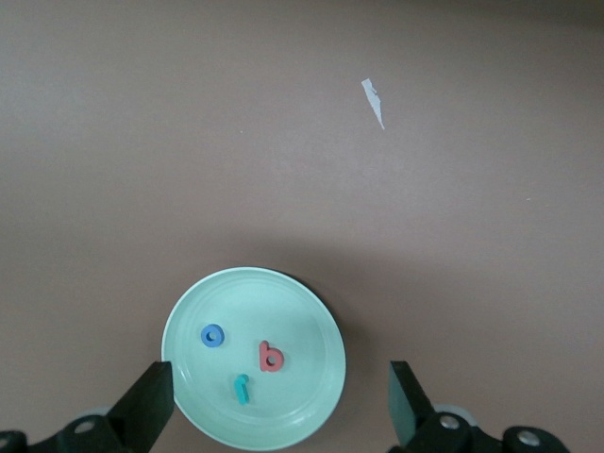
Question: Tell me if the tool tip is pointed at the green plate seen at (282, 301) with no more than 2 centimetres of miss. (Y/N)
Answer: N

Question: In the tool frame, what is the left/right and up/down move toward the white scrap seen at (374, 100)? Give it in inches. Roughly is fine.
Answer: It's 3 inches right and 7 inches up in the gripper's frame.

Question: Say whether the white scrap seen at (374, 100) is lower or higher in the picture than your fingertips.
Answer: In the picture, the white scrap seen at (374, 100) appears higher than the fingertips.

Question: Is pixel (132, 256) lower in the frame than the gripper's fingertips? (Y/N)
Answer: N.

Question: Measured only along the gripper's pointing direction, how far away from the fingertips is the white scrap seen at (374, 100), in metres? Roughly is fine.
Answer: About 0.22 metres.

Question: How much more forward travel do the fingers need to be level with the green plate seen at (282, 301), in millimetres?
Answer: Approx. 226 millimetres.

